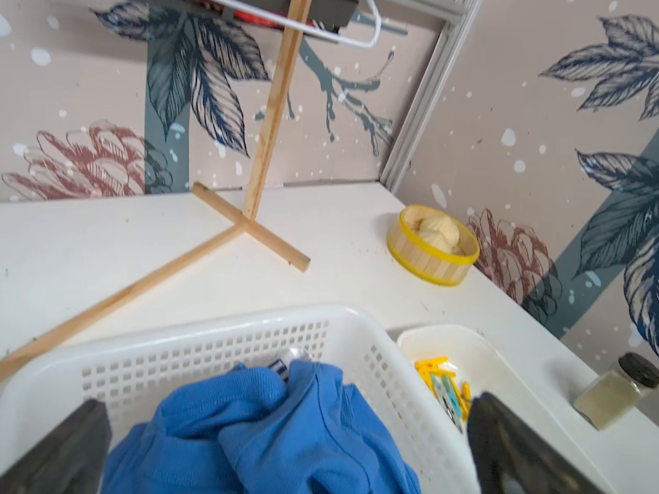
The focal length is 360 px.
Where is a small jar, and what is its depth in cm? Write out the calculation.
Pixel: (612, 390)
Opposite edges: (587, 420), (649, 361)
Span in the image = √((649 - 587)² + (420 - 361)²) = 86 px
Physical span ≈ 11.2 cm
Depth = focal length · physical span / span in the image = 360 · 11.2 / 86 = 46.9 cm
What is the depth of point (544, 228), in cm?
71.6
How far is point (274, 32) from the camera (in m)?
0.692
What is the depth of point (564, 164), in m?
0.679
